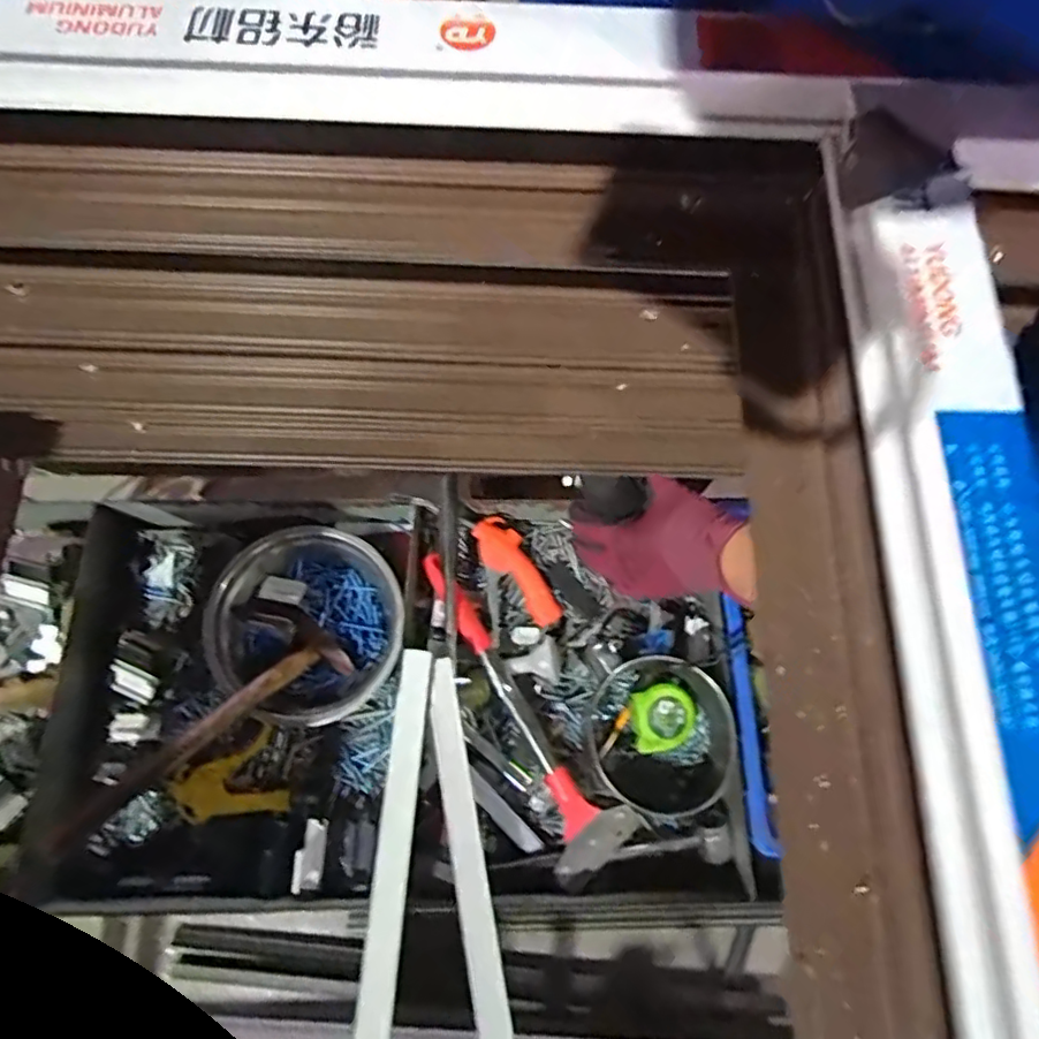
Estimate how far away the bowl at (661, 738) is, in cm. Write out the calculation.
Opposite edges: (663, 655), (663, 821)
Physical size across the view ≈ 16.9 cm
Size in the image = 821 - 655 = 166 px
Focal length ≈ 660 px
Depth = focal length × physical size / size in the image = 660 × 16.9 / 166 = 67.2 cm
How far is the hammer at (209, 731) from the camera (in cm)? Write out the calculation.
Opposite edges: (45, 849), (344, 652)
Physical size across the view ≈ 35.0 cm
Size in the image = √((344 - 45)² + (849 - 652)²) = 358 px
Depth = focal length × physical size / size in the image = 660 × 35.0 / 358 = 64.5 cm
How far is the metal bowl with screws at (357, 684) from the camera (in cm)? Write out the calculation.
Opposite edges: (200, 627), (405, 626)
Physical size across the view ≈ 22.4 cm
Size in the image = √((405 - 200)² + (627 - 626)²) = 205 px
Depth = focal length × physical size / size in the image = 660 × 22.4 / 205 = 72.1 cm
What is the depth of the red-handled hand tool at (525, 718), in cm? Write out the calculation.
Opposite edges: (433, 551), (578, 879)
Physical size across the view ≈ 38.1 cm
Size in the image = √((578 - 433)² + (879 - 551)²) = 359 px
Depth = focal length × physical size / size in the image = 660 × 38.1 / 359 = 70.0 cm
